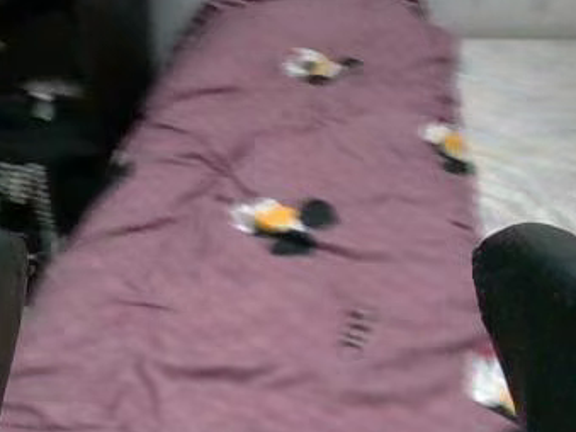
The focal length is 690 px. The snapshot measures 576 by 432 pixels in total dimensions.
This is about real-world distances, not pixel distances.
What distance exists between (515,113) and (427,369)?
624mm

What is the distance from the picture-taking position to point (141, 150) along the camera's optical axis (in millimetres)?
977

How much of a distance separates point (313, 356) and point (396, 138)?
43.2cm

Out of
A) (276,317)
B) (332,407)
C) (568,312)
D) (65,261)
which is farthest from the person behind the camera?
(65,261)

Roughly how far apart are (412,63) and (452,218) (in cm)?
43.9

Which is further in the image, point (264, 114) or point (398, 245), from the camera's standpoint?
point (264, 114)

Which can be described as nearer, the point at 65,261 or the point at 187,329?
the point at 187,329

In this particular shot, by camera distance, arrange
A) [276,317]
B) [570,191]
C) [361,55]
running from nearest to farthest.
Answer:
[276,317] → [570,191] → [361,55]

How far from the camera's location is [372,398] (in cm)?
58.4

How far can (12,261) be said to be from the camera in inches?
3.59

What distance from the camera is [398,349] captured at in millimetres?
632

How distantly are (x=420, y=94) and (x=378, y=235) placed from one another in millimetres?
378

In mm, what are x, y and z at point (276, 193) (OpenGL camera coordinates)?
(-16, 28, -865)

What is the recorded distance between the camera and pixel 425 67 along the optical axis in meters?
1.17

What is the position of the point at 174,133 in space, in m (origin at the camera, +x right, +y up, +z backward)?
(-0.165, 0.119, -0.996)

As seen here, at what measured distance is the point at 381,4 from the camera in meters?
1.29

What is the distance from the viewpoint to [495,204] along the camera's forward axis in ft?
2.90

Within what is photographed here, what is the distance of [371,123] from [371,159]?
0.312ft

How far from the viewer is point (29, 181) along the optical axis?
1.18 meters

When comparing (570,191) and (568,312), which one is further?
(570,191)

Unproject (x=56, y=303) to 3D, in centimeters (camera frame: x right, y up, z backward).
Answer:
(-23.9, -9.2, -70.0)

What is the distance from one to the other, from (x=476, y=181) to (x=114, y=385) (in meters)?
0.56

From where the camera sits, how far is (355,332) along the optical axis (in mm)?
651
